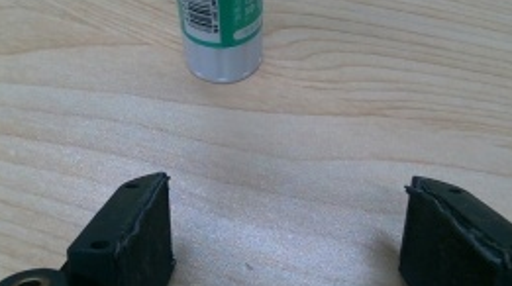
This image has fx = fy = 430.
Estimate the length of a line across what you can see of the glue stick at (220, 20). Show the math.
Actual span ≈ 2.3 cm
Edges: (181, 20), (261, 20)
Span in pixels = 261 - 181 = 80 px
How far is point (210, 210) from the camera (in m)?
0.115
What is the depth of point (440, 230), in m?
0.078
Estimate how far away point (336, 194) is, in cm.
11.8
